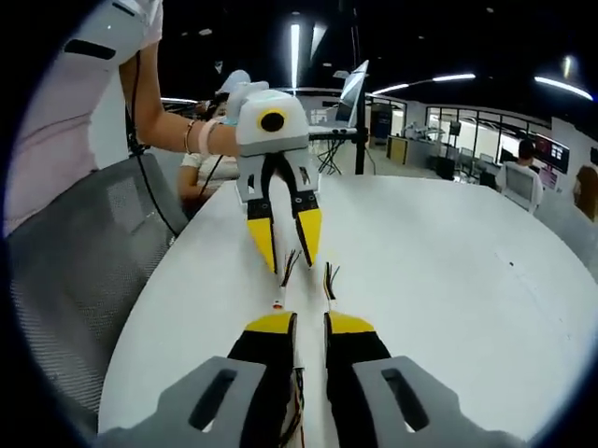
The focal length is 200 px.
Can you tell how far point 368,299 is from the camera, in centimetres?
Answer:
Around 19.6 centimetres.
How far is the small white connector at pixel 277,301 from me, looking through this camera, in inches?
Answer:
7.7 inches.
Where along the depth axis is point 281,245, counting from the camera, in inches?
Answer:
Around 11.4 inches.
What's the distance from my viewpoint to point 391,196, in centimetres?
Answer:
46.8 centimetres or so.
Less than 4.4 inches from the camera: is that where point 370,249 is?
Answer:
no
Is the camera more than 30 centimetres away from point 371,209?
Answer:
yes
